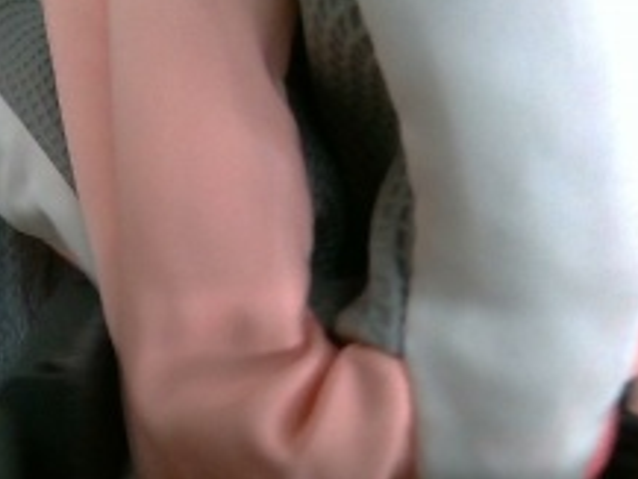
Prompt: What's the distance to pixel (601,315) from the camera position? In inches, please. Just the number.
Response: 2.7

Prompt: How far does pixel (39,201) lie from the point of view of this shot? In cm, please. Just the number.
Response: 9.0

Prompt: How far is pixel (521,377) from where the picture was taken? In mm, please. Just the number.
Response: 69

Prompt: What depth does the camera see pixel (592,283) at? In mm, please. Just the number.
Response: 68

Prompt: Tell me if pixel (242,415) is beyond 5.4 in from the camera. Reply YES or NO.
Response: NO

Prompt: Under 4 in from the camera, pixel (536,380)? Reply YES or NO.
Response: YES

